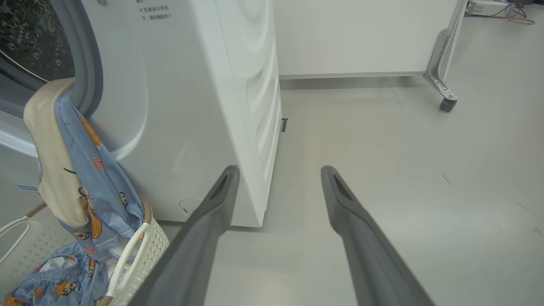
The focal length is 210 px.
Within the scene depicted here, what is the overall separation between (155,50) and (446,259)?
1.908 feet

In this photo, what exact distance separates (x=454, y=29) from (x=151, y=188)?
107.3 cm

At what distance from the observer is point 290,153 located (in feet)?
2.110

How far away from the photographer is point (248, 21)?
309 millimetres

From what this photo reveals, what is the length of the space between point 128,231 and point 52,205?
0.131 meters

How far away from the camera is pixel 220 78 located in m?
0.228

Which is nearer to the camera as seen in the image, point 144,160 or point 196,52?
point 196,52

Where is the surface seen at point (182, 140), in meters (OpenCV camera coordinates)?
(-0.120, -0.014, 0.283)

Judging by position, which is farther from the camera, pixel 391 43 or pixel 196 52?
pixel 391 43

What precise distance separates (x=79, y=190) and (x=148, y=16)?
1.010 ft

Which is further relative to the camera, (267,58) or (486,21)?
(486,21)

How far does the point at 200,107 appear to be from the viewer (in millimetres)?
241

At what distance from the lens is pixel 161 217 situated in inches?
18.46

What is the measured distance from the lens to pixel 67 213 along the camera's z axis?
33.0 centimetres

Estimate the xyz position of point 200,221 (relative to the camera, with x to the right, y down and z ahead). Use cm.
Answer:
(-2.4, 2.4, 7.1)

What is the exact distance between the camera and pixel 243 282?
0.392m

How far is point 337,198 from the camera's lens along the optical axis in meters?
0.081

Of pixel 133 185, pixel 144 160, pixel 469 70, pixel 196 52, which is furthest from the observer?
pixel 469 70

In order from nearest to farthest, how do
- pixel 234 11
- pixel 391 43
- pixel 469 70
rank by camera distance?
pixel 234 11, pixel 391 43, pixel 469 70

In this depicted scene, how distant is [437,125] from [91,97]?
906mm

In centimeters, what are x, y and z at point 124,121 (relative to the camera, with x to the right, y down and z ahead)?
(-20.7, -4.3, 29.0)

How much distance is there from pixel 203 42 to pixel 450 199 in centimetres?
61.4

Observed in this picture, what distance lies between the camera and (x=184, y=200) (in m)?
0.395
